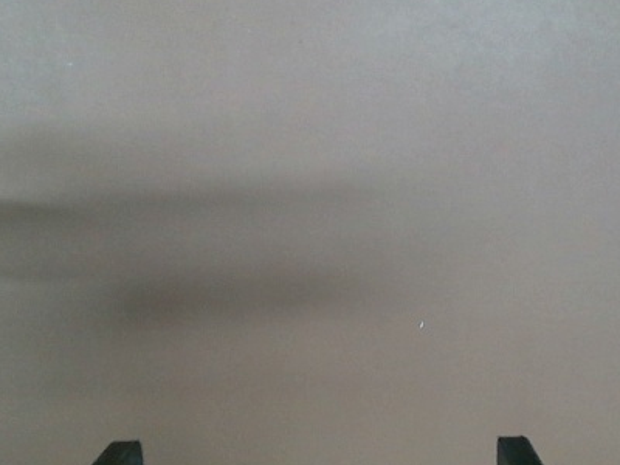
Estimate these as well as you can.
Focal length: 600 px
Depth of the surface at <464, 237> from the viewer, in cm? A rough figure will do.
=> The camera is 61 centimetres from the surface at <464, 237>.
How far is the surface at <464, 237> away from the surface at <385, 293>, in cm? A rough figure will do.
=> 10 centimetres or so.
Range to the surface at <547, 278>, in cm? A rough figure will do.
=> About 61 centimetres from the camera.
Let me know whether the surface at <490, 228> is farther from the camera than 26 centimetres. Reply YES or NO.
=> YES
